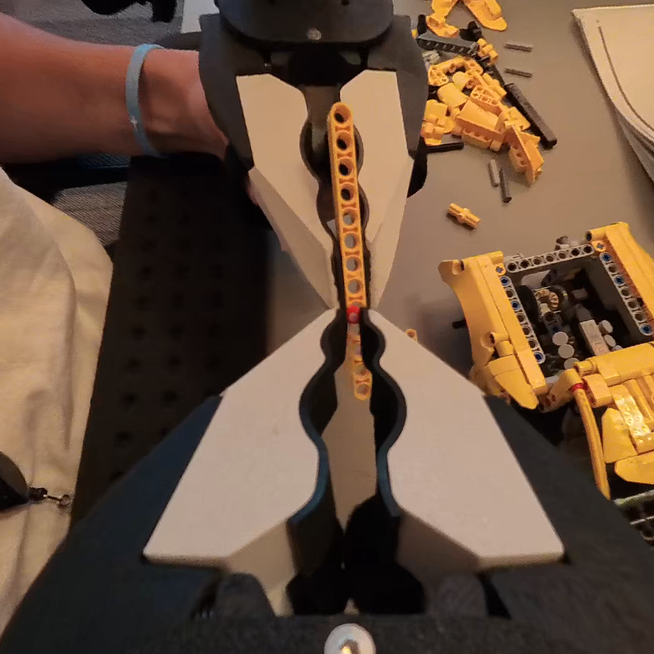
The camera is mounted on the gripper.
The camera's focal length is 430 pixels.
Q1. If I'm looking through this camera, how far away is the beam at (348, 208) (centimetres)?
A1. The beam at (348, 208) sits about 15.5 centimetres away.

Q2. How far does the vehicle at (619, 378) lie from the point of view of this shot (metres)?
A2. The camera is 0.188 metres from the vehicle at (619, 378).

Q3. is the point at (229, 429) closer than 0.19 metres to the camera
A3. yep

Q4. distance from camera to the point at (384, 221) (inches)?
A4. That's 6.4 inches.

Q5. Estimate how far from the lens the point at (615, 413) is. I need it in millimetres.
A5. The point at (615, 413) sits about 180 millimetres away.

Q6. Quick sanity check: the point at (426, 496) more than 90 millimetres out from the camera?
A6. nope

